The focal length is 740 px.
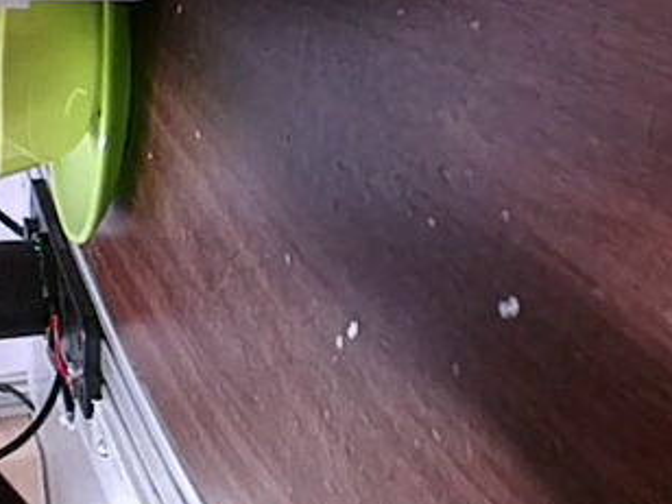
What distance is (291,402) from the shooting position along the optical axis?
0.639 feet

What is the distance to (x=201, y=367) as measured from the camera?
252 millimetres

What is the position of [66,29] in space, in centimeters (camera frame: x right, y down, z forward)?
(-11.0, -8.5, 27.5)

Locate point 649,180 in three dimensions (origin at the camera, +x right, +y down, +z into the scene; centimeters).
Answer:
(4.2, -0.9, 9.3)

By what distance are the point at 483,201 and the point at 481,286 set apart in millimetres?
15

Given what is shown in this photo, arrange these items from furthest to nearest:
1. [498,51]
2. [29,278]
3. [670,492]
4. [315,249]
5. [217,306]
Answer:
[29,278] > [217,306] > [315,249] > [498,51] > [670,492]

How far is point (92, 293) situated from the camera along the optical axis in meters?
0.401

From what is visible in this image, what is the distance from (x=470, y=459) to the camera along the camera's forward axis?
0.434 feet

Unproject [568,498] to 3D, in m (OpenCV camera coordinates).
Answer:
(0.036, 0.041, 0.112)

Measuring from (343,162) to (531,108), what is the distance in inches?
2.24

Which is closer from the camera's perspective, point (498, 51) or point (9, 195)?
point (498, 51)

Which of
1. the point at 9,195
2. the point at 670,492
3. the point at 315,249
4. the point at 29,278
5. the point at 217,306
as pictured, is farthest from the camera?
the point at 9,195

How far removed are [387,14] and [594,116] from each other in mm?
57

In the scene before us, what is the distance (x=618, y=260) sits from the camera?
99 mm

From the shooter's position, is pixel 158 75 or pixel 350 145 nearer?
pixel 350 145

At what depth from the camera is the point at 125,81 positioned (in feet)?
0.946

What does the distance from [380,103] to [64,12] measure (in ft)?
0.603

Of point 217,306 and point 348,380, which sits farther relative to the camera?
point 217,306

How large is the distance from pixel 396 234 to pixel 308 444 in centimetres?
7.2

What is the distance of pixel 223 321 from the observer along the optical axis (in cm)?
22.9

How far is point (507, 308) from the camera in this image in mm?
119

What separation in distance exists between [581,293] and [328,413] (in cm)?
8.8

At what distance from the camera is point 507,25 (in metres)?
0.113
